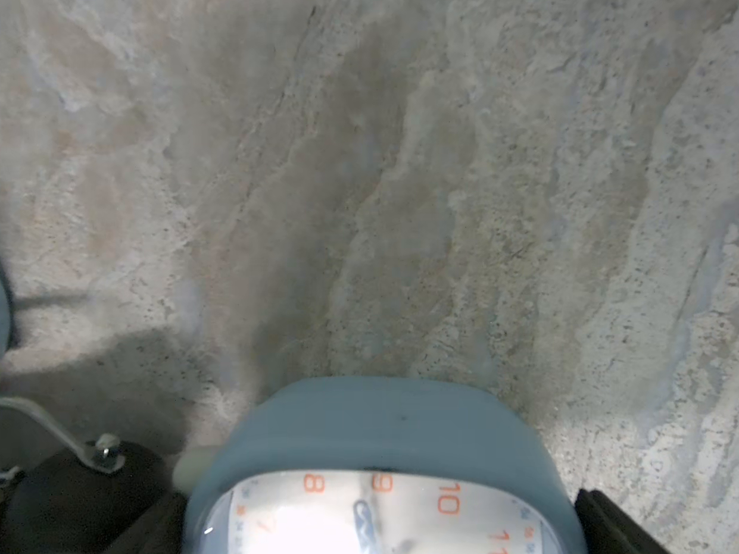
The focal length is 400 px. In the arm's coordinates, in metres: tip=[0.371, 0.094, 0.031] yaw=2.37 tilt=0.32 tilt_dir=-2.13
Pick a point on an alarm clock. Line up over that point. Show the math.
Alarm clock: pixel (379, 526)
Going straight down, the gripper lands at: (376, 515)
Error right in the picture ≈ 0.002 m
Error up in the picture ≈ 0.007 m (as if seen from straight overhead; perspective puts the point's pixel below the landing spot)
Picture right, in the arm's axes = (cos(yaw), sin(yaw)) = (cos(2.37), sin(2.37)) = (-0.717, 0.697)
Picture up, in the arm's axes = (-sin(yaw), cos(yaw)) = (-0.697, -0.717)
Move = error right · picture right + error up · picture up = 0.002 · (-0.717, 0.697) + 0.007 · (-0.697, -0.717) = (-0.006, -0.004) m
Target = tip + move = (0.371, 0.094) + (-0.006, -0.004) = (0.365, 0.090) m
Distance to move = √((-0.006)² + (-0.004)²) = 0.007 m
Already lined up (within 0.02 m)? 0.007 < 0.02, so yes
